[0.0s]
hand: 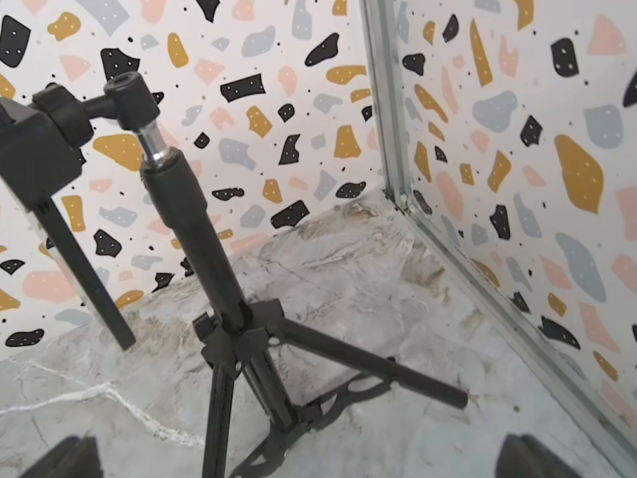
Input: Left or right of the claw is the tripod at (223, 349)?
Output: Left
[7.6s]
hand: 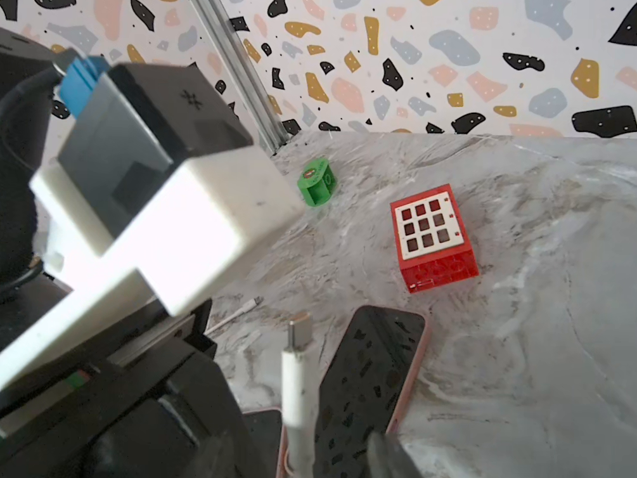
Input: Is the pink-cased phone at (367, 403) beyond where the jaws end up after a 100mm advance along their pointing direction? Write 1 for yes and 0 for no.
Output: 1
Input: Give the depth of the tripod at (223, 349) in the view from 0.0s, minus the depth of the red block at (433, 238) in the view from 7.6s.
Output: -99mm
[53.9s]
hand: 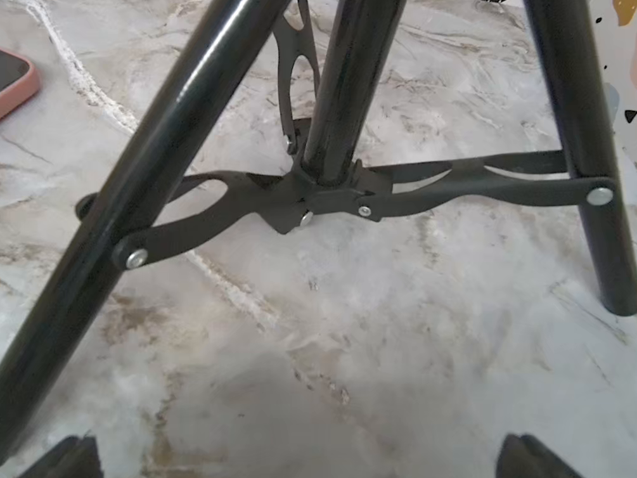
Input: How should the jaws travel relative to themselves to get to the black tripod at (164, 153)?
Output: Left: 36mm / up: 52mm / forward: 40mm
